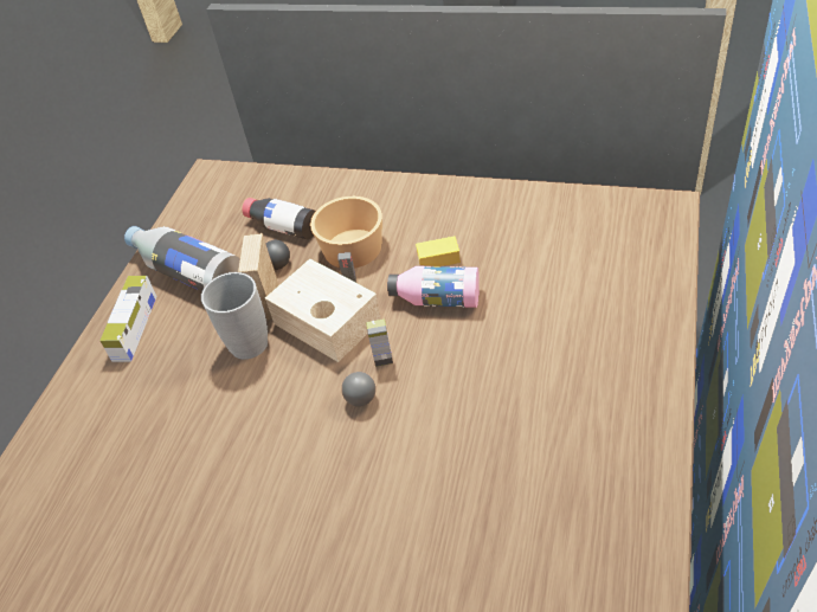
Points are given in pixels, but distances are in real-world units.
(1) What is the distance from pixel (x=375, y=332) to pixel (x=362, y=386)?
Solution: 6.9 centimetres
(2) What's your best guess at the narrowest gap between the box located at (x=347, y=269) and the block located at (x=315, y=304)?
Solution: 2.0 centimetres
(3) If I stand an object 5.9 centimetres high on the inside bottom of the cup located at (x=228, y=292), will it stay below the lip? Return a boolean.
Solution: true
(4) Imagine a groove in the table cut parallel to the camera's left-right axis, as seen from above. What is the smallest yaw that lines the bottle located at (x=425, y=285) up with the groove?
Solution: 8 deg
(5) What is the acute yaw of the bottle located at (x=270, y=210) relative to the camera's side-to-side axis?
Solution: 27 deg
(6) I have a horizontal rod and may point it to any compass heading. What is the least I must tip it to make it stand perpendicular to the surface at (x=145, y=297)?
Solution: 1 deg
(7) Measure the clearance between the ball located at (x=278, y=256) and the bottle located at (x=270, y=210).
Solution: 2.8 centimetres
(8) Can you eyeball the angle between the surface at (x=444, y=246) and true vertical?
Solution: 88 deg
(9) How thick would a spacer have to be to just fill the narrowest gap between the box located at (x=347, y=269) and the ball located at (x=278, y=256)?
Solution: 8.6 centimetres
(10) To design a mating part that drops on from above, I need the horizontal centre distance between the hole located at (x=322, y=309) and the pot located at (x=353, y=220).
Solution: 16.7 centimetres
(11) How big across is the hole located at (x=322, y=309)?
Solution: 3.2 centimetres
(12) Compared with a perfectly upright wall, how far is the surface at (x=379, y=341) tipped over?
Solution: 0 deg
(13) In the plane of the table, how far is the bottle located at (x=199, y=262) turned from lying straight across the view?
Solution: 33 deg
